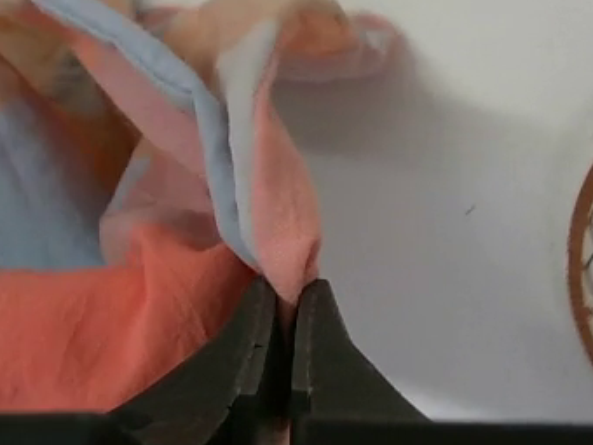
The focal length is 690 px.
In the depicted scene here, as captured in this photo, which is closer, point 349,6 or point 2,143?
point 2,143

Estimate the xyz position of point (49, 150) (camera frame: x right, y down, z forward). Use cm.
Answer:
(-9.8, -2.9, 27.4)

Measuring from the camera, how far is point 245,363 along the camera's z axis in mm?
96

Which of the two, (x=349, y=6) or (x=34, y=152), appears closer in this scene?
(x=34, y=152)

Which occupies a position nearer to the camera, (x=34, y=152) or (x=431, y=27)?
(x=34, y=152)

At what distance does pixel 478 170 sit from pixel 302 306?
0.867ft

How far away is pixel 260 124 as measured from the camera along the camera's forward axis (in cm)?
14.9

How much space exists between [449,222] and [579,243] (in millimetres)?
69

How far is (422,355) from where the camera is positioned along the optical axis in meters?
0.360

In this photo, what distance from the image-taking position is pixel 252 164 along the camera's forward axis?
0.475ft

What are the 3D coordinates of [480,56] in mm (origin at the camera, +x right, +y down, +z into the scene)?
(101, -91, 369)

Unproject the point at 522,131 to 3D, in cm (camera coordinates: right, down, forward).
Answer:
(12.1, -4.9, 36.2)

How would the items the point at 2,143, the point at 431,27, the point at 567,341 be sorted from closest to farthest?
1. the point at 2,143
2. the point at 567,341
3. the point at 431,27

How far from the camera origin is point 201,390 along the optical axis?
86mm

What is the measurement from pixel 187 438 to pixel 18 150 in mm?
233

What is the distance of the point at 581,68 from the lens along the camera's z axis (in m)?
0.357

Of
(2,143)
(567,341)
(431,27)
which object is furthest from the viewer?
(431,27)

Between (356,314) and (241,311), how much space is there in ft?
0.838

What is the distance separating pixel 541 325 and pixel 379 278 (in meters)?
0.087

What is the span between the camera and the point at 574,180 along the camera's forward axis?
35.5cm

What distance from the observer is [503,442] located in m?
0.033

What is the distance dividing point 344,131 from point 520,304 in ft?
0.434

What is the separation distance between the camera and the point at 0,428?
0.034 m
